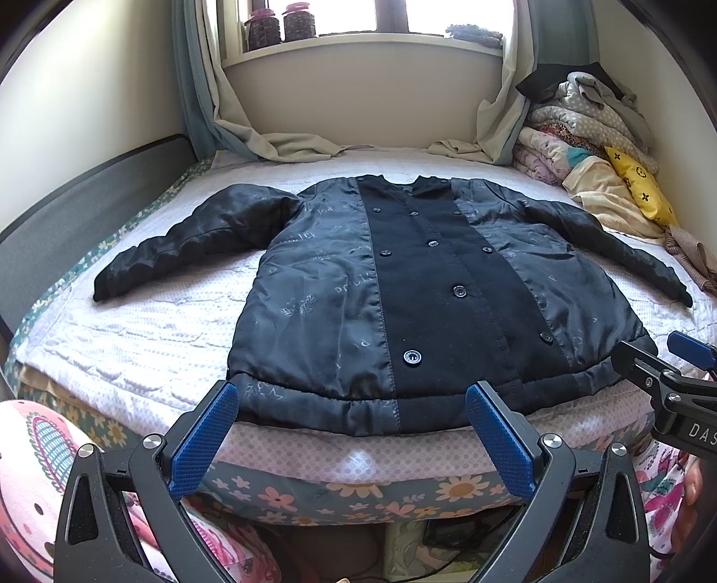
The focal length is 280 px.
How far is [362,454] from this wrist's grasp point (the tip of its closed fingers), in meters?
0.090

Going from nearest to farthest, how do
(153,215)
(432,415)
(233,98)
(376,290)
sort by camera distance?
(432,415) → (376,290) → (153,215) → (233,98)

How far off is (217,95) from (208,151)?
1.066 feet

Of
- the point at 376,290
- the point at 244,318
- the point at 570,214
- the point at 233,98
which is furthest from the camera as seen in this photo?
the point at 233,98

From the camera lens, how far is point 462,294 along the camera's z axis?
26.5cm

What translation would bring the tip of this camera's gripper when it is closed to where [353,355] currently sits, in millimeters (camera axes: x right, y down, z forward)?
(3, 6, 95)

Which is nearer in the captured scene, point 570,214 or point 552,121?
point 570,214

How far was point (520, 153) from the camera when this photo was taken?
78.1cm

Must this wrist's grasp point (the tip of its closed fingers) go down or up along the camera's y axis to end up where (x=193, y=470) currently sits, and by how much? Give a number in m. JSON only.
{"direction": "down", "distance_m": 0.018}

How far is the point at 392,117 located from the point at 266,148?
52.2cm

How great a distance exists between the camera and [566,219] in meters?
0.346

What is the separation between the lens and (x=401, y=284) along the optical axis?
28.7cm

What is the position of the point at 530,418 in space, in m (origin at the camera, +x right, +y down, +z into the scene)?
(0.151, 0.095, 0.180)

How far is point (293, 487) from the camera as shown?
0.602 ft

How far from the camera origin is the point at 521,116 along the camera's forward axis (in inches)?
27.32

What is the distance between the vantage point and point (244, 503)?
20.3 cm

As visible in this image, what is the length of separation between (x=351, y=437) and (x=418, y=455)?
2.04 inches

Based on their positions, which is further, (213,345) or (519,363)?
(213,345)

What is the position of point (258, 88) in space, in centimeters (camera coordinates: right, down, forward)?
(-38.0, -90.5, 84.2)

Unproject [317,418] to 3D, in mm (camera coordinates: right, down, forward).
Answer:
(-23, 80, 183)

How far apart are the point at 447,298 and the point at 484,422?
0.614 feet

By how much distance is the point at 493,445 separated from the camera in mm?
82

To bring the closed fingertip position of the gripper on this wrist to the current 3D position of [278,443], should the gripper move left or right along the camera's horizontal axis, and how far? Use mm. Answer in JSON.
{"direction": "left", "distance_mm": 53}

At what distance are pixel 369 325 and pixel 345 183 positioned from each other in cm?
42.6

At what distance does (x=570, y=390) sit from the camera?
0.169 m

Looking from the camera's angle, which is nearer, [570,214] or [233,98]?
[570,214]

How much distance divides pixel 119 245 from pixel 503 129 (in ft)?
4.294
